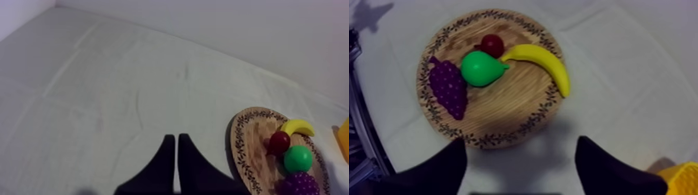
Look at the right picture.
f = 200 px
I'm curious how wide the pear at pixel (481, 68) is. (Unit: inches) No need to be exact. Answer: 3
